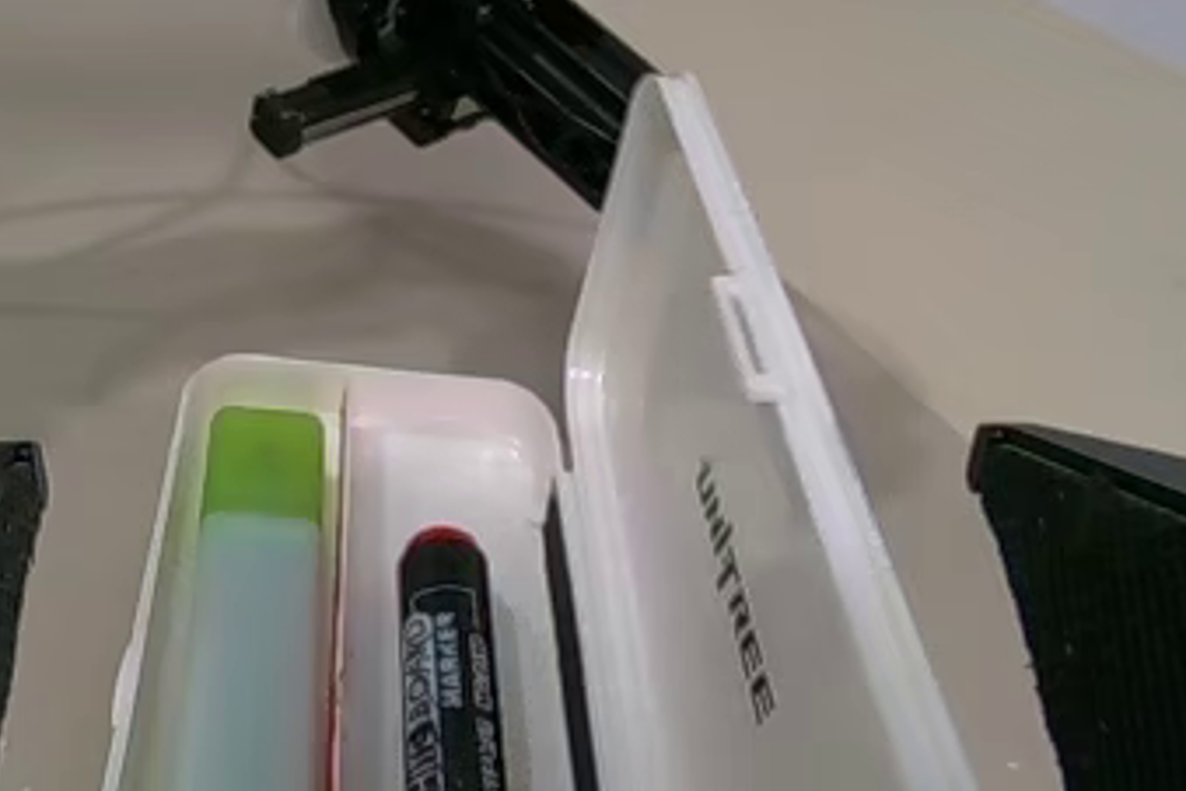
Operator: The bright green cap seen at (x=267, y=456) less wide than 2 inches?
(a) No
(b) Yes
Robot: b
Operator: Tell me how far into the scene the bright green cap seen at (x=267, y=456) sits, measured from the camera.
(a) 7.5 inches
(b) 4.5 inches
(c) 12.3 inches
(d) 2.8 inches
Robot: c
